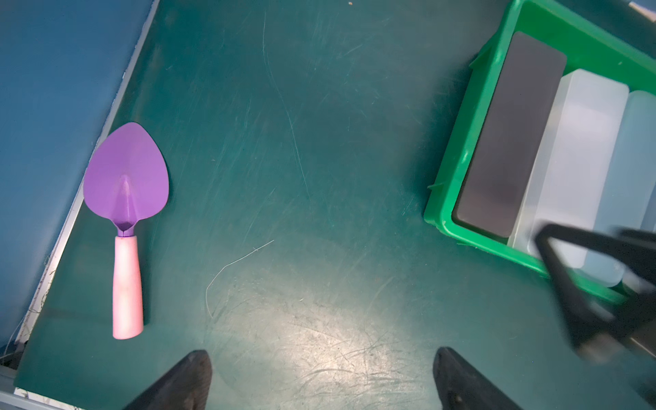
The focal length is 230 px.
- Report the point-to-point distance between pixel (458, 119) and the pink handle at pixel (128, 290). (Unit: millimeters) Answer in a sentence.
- Between pixel (458, 119) and the pink handle at pixel (128, 290), the distance is 402mm.
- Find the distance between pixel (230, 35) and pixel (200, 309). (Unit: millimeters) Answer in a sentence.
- The vector from pixel (230, 35) to pixel (200, 309) has a length of 292mm.
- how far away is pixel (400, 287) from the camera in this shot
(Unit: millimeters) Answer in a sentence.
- From the viewpoint of this photo, pixel (400, 287) is 287mm away.
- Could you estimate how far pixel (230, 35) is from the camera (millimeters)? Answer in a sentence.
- The camera depth at pixel (230, 35) is 257mm.
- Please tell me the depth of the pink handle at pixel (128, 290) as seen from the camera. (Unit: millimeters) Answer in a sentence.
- From the lens, the pink handle at pixel (128, 290) is about 227mm away.
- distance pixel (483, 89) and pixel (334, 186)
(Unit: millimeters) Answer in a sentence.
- A string stretched from pixel (483, 89) to pixel (334, 186) would measure 178mm.
